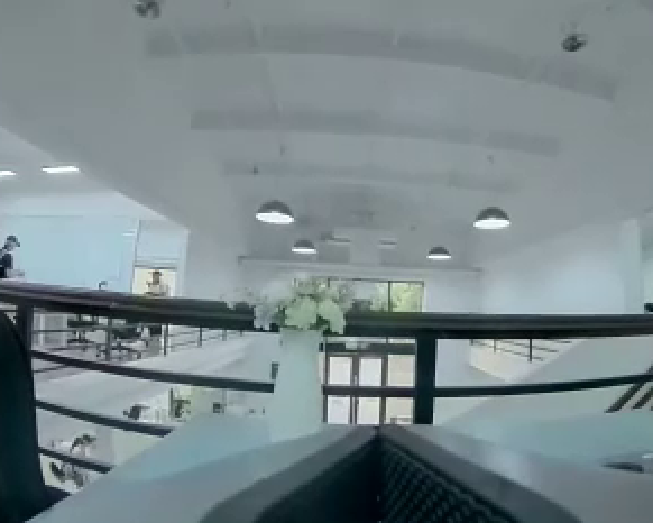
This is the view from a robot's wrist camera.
1. Out of pixel (81, 153) and pixel (606, 162), which is closer in?
pixel (81, 153)
2. closer to camera: pixel (106, 142) or pixel (335, 88)?
pixel (106, 142)
3. How far does the camera sit from pixel (645, 108)?
approximately 277 centimetres
4. Is pixel (288, 189) nearer than 320 centimetres to the camera or not?
nope
5. What is the distance between the camera and pixel (598, 196)?
approximately 379 centimetres
